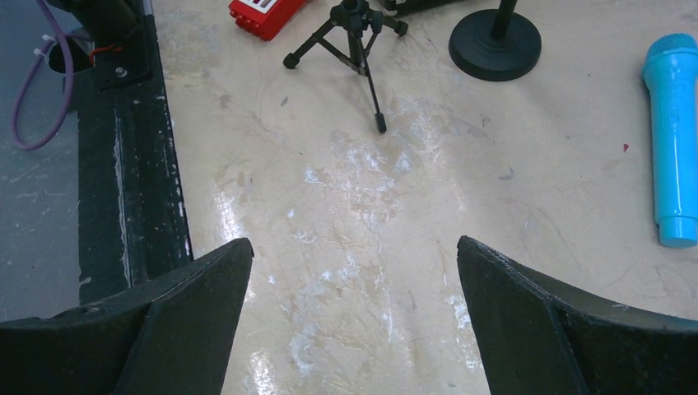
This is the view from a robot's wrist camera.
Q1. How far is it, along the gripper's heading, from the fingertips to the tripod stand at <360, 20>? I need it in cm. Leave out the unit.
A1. 29.6

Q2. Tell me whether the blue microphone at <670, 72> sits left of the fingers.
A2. no

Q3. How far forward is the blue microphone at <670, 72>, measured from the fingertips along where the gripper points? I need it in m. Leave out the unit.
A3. 0.265

